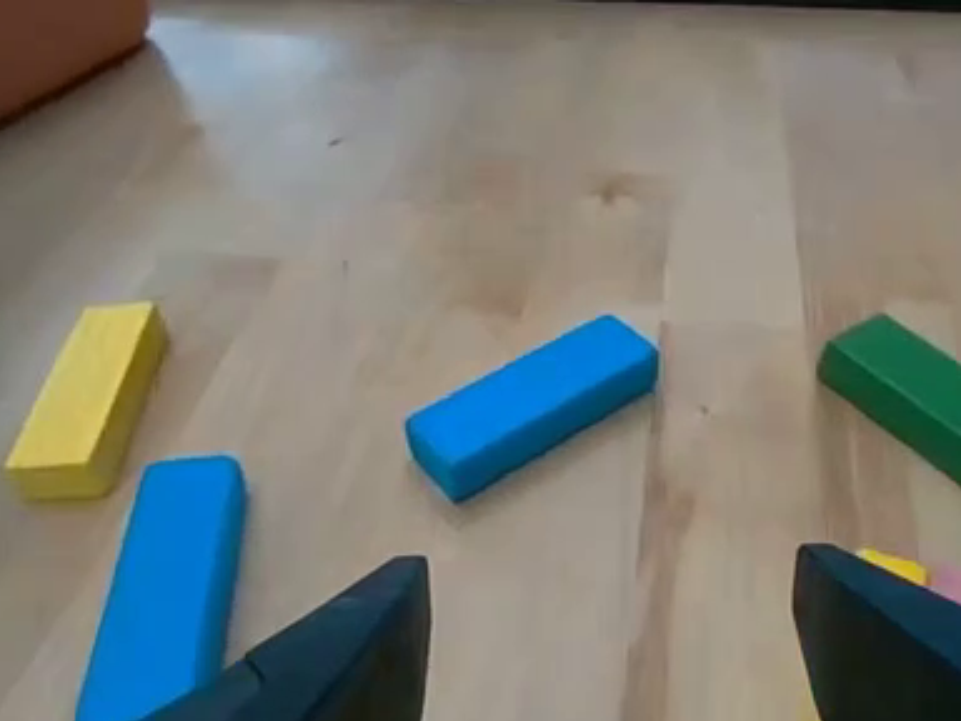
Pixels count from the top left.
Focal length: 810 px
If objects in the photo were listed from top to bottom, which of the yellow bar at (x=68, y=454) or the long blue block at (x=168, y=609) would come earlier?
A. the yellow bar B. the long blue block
A
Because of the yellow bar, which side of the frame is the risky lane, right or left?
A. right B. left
B
